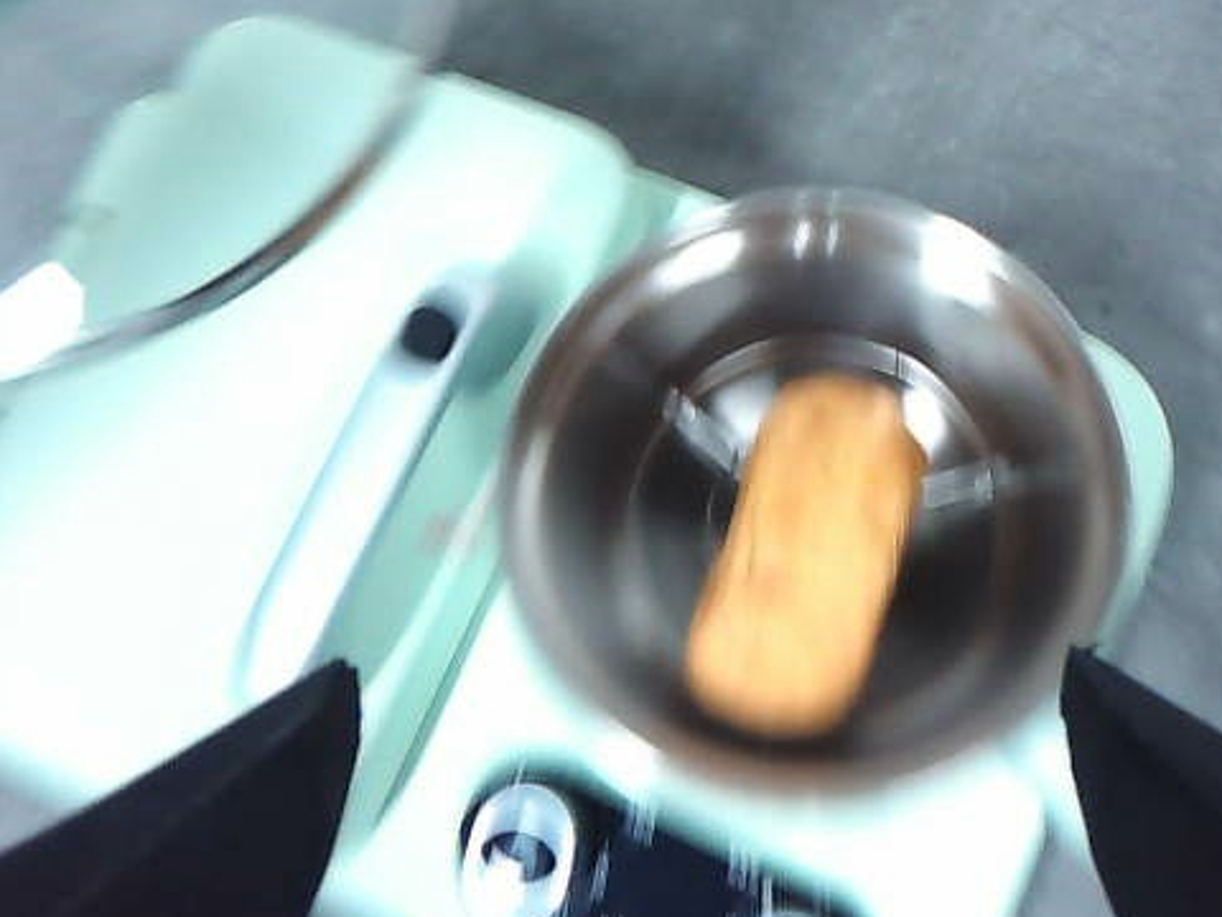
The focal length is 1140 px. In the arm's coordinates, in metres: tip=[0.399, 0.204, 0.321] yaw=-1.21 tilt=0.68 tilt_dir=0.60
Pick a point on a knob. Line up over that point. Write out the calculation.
Knob: pixel (518, 862)
Where the gripper would land: (831, 729)
Error right in the image ≈ -0.096 m
Error up in the image ≈ -0.036 m
Image right, in the arm's axes = (cos(yaw), sin(yaw)) = (cos(-1.21), sin(-1.21)) = (0.353, -0.936)
Image up, in the arm's axes = (-sin(yaw), cos(yaw)) = (0.936, 0.353)
Move = error right × image right + error up × image up = -0.096 × (0.353, -0.936) + (-0.036) × (0.936, 0.353) = (-0.068, 0.077) m
Target = tip + move = (0.399, 0.204) + (-0.068, 0.077) = (0.331, 0.281) m
Distance to move = √((-0.068)² + 0.077²) = 0.103 m
Lined up before the move (within 0.02 m)? 0.103 ≥ 0.02, so no
